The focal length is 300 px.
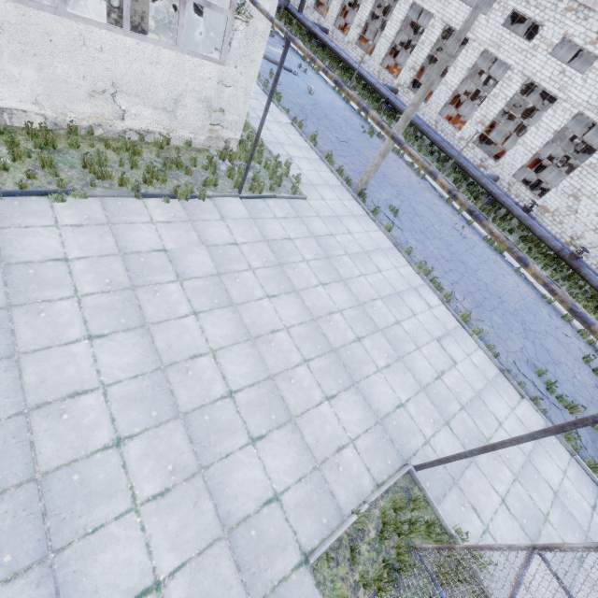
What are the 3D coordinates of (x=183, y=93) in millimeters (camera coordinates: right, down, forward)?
(-3579, -6361, 9273)

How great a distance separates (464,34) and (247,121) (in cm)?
879

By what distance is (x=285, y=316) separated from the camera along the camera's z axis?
25.8 ft

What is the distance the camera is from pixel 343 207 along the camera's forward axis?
12.8m

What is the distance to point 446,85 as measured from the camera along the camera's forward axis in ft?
86.9

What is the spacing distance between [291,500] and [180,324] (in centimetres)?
406

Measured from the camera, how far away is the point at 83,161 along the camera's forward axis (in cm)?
782

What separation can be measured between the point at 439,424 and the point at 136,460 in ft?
23.1

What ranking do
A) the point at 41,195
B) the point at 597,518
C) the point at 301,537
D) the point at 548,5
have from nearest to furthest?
the point at 301,537
the point at 41,195
the point at 597,518
the point at 548,5

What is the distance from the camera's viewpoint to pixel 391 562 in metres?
5.45

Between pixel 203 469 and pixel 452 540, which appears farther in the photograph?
pixel 452 540

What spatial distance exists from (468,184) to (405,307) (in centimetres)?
1775

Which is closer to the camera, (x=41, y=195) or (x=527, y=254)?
(x=41, y=195)

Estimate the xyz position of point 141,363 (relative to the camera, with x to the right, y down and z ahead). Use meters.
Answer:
(-2.99, 1.23, 5.68)

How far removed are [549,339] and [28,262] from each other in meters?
18.5

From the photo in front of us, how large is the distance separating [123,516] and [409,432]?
6038 mm

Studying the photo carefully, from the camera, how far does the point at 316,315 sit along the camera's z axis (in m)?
8.35

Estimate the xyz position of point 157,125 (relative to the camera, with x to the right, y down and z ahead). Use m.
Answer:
(-4.56, -5.58, 9.63)

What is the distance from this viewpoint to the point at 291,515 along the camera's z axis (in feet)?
17.1

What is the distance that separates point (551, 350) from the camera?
13.0 meters

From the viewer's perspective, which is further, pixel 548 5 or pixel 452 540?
pixel 548 5

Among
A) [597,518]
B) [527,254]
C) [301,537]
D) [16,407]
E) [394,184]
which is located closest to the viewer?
[16,407]

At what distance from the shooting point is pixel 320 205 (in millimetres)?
12109
